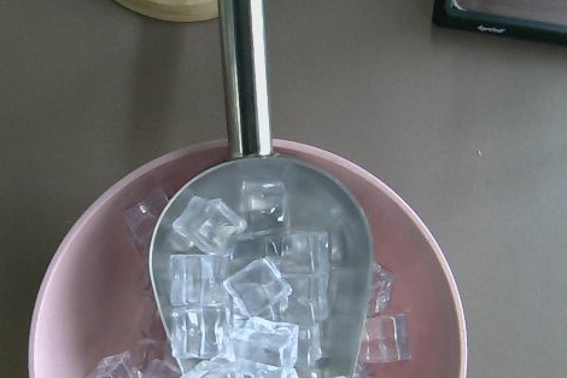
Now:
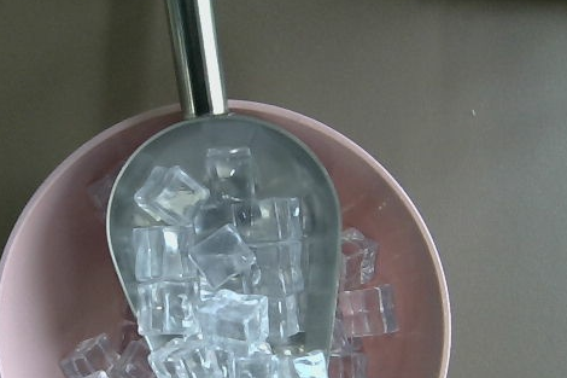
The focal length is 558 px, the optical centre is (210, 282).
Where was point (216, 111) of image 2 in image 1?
[263, 152]
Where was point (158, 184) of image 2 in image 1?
[199, 215]
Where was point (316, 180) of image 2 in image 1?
[350, 218]
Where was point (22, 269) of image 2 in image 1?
[59, 290]
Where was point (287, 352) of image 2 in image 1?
[314, 377]
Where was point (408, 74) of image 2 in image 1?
[420, 113]
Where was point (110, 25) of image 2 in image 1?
[139, 51]
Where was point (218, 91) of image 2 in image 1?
[267, 132]
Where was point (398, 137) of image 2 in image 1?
[409, 172]
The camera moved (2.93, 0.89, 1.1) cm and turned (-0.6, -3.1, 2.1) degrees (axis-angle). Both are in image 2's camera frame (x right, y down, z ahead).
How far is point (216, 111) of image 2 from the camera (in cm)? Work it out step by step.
In image 1: (263, 152)
Lens distortion: small
Corrected for the turn = (263, 152) rotated by (0.6, 3.1, -2.1) degrees = (289, 143)
Disparity in x = 289 - 216 = 73 px
Pixels from centre = 289 - 210 = 79 px
Depth = (focal length × move right - pixels from centre × move ahead) / disparity = (558 × 2.93 - 79 × 1.1) / 73 = (1634.94 - 86.9) / 73 = 1548.04 / 73 = 21.2 cm
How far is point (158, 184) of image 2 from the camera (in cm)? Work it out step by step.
In image 1: (199, 215)
Lens distortion: small
Corrected for the turn = (199, 215) rotated by (0.6, 3.1, -2.1) degrees = (227, 209)
Disparity in x = 227 - 158 = 69 px
Pixels from centre = 227 - 210 = 17 px
Depth = (focal length × move right - pixels from centre × move ahead) / disparity = (558 × 2.93 - 17 × 1.1) / 69 = (1634.94 - 18.7) / 69 = 1616.24 / 69 = 23.4 cm
